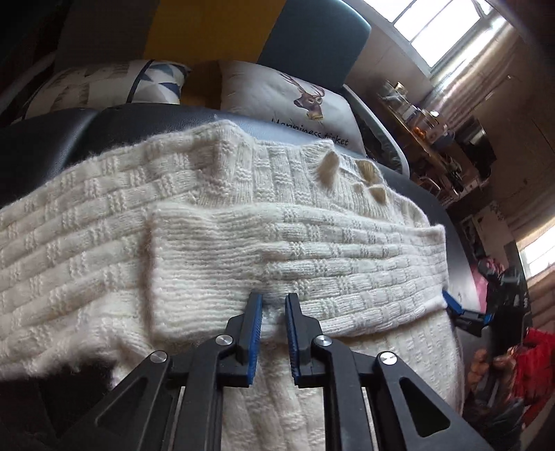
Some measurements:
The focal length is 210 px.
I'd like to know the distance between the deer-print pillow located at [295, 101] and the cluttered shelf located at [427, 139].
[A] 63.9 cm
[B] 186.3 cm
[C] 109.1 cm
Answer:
C
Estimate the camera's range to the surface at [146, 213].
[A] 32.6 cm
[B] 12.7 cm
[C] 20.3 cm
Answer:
B
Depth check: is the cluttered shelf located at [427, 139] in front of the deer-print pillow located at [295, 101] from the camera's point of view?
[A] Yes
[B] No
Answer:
B
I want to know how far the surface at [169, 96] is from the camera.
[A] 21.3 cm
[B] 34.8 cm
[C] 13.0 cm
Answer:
B
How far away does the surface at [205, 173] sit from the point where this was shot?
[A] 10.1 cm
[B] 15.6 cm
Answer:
B
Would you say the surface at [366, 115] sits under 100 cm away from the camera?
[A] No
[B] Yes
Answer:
B
